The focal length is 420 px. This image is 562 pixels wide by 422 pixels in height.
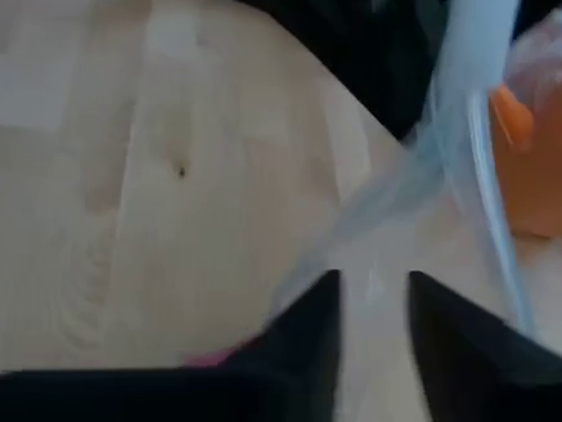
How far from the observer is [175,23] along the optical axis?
40.6cm

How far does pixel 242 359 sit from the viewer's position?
63 mm

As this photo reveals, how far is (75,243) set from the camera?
0.877 ft

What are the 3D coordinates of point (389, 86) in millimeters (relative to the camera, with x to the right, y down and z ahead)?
(24, -27, 89)

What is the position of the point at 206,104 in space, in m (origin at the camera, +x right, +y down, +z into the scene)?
(-0.062, -0.090, 0.366)

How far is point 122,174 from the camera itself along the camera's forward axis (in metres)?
0.303

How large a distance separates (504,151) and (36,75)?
405 millimetres

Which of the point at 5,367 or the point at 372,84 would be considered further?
the point at 5,367

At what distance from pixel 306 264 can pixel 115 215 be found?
0.136m

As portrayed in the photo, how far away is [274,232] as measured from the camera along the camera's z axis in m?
0.324

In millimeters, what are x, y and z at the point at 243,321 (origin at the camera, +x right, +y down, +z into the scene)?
(-24, 72, 278)

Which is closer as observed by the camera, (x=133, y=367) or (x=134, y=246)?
(x=133, y=367)

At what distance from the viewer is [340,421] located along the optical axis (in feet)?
0.868

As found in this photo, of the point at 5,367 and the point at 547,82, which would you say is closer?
the point at 5,367

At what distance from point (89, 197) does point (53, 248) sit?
4.1cm

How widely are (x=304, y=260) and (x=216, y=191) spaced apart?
0.085 meters

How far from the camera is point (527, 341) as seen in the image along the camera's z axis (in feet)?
0.204

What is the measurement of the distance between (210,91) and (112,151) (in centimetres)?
10.7

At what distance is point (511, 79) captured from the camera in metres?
0.488

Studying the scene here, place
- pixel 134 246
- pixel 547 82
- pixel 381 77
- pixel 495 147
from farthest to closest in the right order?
pixel 547 82 > pixel 495 147 > pixel 134 246 > pixel 381 77

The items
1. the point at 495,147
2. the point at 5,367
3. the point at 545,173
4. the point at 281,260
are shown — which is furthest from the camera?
the point at 495,147

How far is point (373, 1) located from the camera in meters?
0.089
